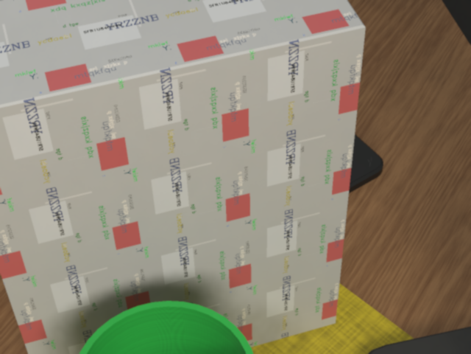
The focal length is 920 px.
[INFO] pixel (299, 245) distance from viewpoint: 45.4 cm
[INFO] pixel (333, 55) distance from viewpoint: 37.0 cm
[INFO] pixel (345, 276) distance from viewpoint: 54.1 cm
